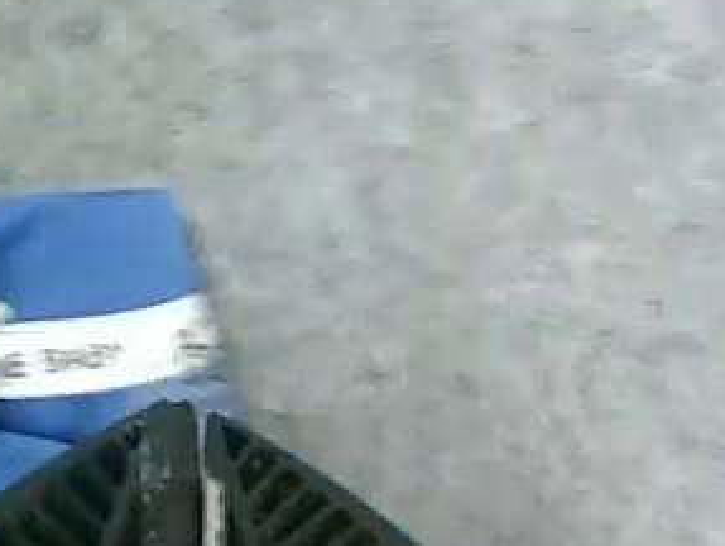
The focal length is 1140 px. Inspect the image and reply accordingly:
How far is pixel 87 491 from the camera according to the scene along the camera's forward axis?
0.376ft

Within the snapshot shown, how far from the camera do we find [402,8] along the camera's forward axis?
207 mm

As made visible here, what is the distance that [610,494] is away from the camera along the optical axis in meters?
0.218

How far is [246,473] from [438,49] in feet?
0.369

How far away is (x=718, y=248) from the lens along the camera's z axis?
0.235 meters

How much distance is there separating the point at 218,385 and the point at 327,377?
0.84 inches

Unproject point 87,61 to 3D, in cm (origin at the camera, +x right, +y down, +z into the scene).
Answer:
(-4.4, -3.4, 18.0)

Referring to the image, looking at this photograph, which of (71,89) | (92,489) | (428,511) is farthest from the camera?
(428,511)

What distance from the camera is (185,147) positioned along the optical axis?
0.187 metres

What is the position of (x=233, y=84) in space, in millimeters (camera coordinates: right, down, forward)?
(-22, -32, 191)

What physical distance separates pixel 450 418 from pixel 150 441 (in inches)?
3.61

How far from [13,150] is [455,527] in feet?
0.327

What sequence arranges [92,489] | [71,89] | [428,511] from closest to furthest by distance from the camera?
1. [92,489]
2. [71,89]
3. [428,511]

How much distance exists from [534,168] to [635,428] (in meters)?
0.053

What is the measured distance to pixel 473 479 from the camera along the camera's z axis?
0.205 meters

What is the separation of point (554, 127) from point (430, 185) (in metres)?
0.030

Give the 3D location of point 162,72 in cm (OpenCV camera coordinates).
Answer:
(-3.3, -3.3, 18.6)

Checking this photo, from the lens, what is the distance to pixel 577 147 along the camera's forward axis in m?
0.222

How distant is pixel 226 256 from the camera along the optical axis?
18.8 cm

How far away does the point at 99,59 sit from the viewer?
181 millimetres

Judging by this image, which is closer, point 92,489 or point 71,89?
point 92,489

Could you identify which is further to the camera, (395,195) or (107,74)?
(395,195)
